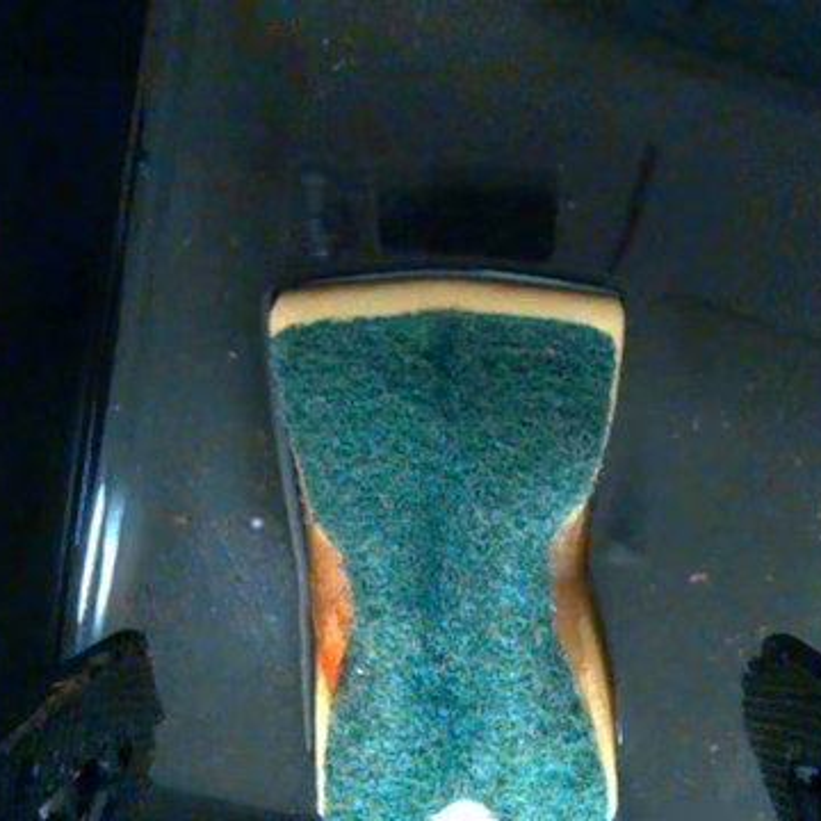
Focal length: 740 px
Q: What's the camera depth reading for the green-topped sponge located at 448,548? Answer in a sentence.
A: The camera sees the green-topped sponge located at 448,548 at a depth of 11.3 cm.
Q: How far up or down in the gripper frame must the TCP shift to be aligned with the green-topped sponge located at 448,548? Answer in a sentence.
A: In the end effector frame, the vertical misalignment between the approach axis and the green-topped sponge located at 448,548 is 0.4 cm up.
